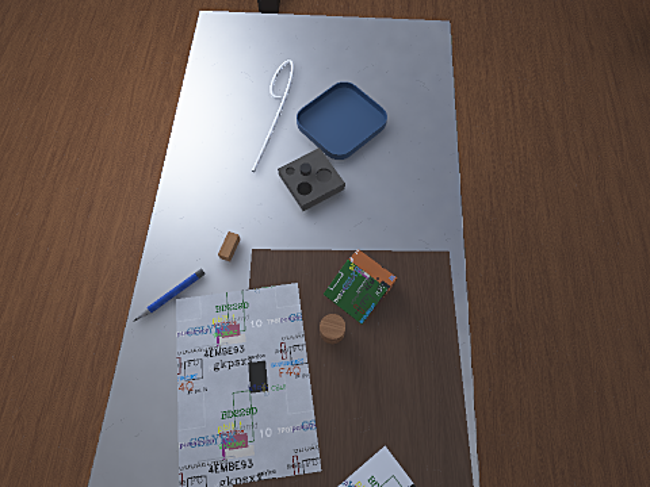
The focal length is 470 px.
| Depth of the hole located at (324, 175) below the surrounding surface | 0.006 m |
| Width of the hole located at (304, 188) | 0.029 m |
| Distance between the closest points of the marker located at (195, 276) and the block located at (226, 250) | 0.036 m |
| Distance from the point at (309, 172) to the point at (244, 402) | 0.417 m |
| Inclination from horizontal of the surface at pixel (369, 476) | 0° |
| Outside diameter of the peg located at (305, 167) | 0.021 m |
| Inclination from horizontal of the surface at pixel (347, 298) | 26° |
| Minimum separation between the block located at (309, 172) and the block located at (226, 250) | 0.125 m |
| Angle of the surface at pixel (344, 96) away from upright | 90° |
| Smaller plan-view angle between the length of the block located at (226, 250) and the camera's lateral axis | 71° |
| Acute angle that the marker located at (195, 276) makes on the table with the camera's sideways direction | 40° |
